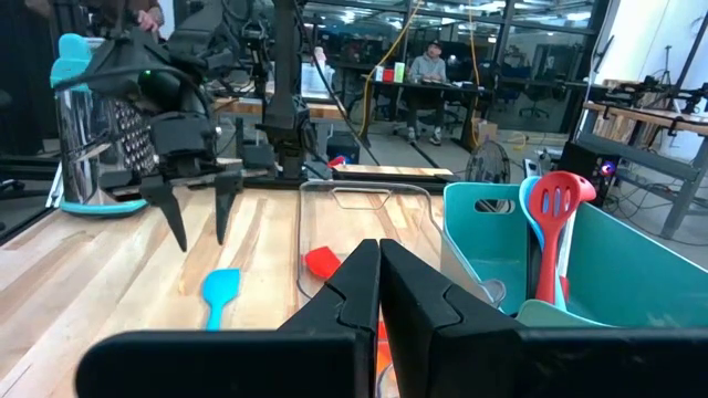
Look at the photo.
* **estimated depth of the spot at pixel (128, 74):** 34 cm.
* **the spot at pixel (522, 97) camera distance:** 426 cm.
* **the spot at pixel (251, 202) observed depth:** 64 cm.
* **foreground pick, the spot at pixel (156, 300) vs the spot at pixel (627, 154):** The spot at pixel (156, 300).
* **the spot at pixel (646, 24) observed depth:** 340 cm.
* **Distance (the spot at pixel (522, 97), the spot at pixel (646, 24)):** 125 cm.
* **the spot at pixel (128, 74) to the spot at pixel (627, 154) dist:** 349 cm.
* **the spot at pixel (346, 25) camera range:** 396 cm.
